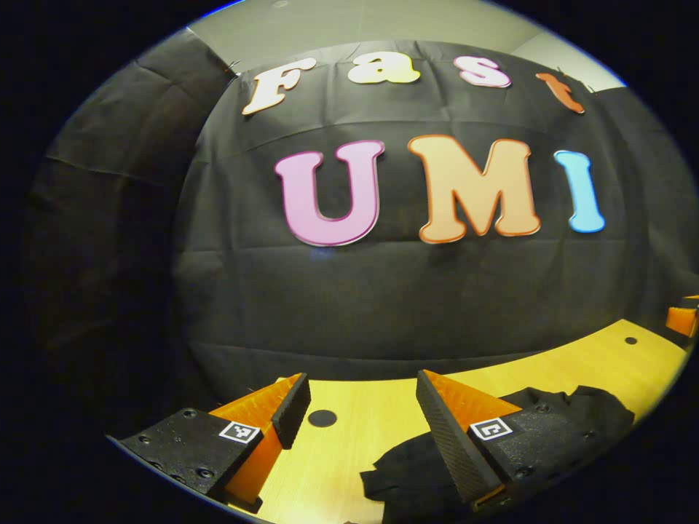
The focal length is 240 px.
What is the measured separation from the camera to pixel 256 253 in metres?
0.588

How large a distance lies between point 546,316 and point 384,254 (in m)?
0.496

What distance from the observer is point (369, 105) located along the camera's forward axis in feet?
1.613

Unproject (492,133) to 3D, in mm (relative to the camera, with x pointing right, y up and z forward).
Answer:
(360, 380, 417)

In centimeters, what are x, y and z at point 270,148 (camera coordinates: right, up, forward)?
(-23.5, 37.6, 56.7)

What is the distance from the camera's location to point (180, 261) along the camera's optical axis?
59.6cm

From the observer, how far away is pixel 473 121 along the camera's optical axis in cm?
42.6

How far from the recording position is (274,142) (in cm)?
56.4

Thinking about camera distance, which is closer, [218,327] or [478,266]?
[478,266]

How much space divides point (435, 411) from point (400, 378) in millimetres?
541

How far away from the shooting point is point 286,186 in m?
0.562

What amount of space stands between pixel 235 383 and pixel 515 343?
2.927 feet

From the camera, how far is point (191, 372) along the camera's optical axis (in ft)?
1.912

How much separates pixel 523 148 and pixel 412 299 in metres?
0.543

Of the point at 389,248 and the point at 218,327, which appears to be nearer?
the point at 389,248

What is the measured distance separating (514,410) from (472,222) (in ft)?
1.584

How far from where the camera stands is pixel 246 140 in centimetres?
58.6

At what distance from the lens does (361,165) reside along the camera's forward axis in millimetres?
509

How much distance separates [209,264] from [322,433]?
1.939 ft

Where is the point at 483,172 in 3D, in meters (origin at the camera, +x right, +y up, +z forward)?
(0.311, 0.241, 0.438)

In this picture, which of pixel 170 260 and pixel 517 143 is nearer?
pixel 517 143
